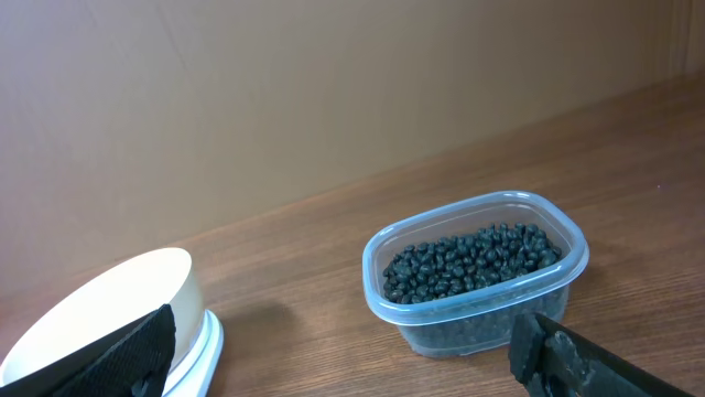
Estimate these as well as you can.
Operator: quick check: the white bowl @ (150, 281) left or right of the tool tip
Tell me briefly.
Robot: It's left for the white bowl.
Operator: Work out how far the white bowl is from the camera's viewpoint. Tell me briefly.
Robot: It's 400 millimetres away.
